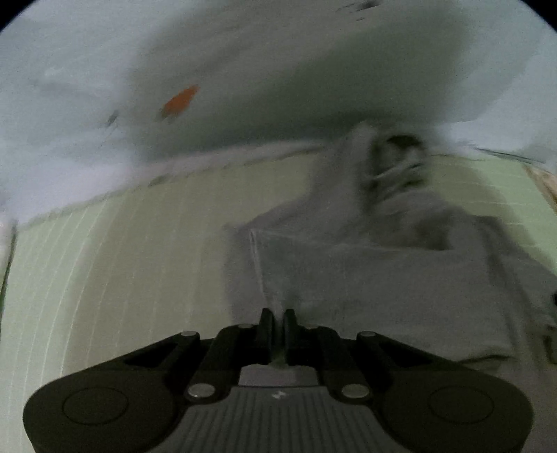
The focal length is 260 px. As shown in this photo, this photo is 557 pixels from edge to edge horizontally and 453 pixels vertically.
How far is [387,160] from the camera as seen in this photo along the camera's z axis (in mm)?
318

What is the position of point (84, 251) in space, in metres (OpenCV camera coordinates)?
(-0.273, 0.009, 0.287)

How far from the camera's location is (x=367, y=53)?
29.0 cm

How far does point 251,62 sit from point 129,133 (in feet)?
0.720

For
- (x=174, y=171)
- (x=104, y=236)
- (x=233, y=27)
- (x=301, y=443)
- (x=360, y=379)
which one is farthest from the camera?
(x=174, y=171)

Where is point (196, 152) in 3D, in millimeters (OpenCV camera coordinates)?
(-136, -152, 393)

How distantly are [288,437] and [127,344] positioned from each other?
233 millimetres

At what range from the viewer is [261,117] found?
0.369 m

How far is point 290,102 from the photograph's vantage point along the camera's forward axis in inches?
14.02

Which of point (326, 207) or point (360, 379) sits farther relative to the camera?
point (326, 207)

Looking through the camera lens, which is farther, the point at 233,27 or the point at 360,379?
the point at 233,27

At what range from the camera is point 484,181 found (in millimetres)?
346

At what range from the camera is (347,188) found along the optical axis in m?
0.284

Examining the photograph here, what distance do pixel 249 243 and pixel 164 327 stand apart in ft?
0.409

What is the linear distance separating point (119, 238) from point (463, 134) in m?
0.658

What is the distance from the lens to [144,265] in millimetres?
268

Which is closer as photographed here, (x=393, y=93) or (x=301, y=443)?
(x=301, y=443)

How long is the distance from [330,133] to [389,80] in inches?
5.61

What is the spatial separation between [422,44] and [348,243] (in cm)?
35.6

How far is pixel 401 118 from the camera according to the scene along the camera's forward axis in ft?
1.295

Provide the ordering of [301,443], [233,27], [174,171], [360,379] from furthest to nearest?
[174,171] > [233,27] > [360,379] > [301,443]

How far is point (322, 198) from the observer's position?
288 millimetres

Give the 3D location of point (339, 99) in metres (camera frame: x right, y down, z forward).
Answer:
(0.097, -0.231, 0.358)
